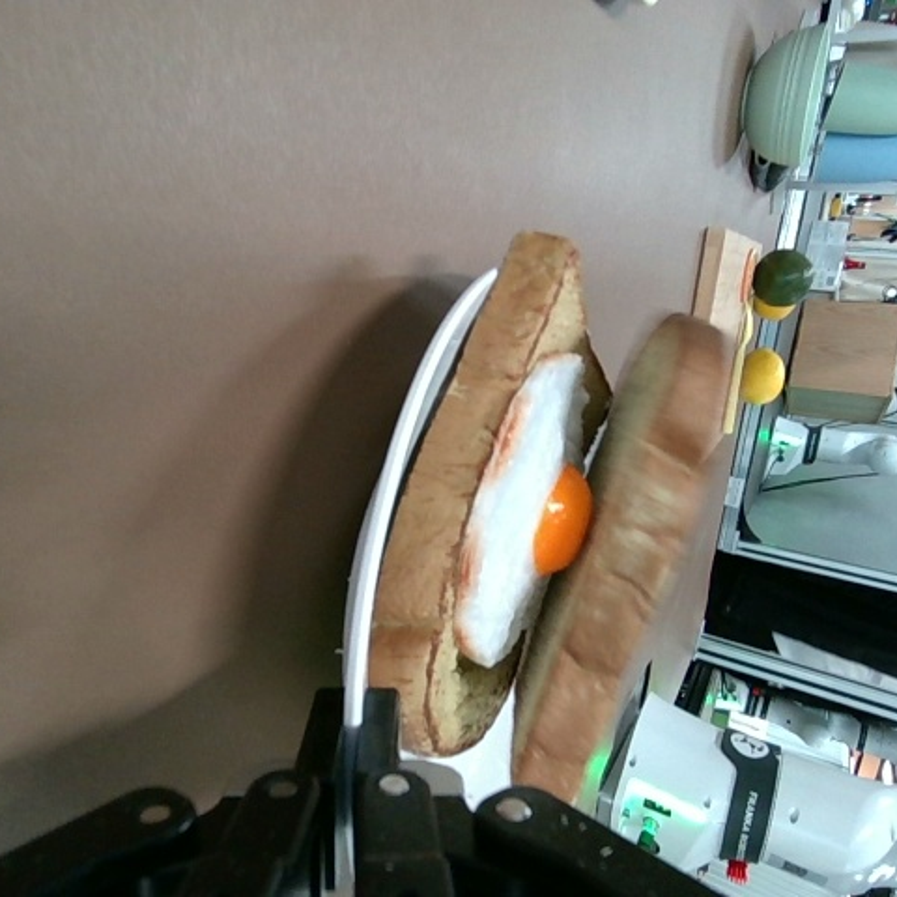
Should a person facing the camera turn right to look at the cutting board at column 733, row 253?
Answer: No
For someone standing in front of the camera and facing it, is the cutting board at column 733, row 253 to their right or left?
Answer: Left
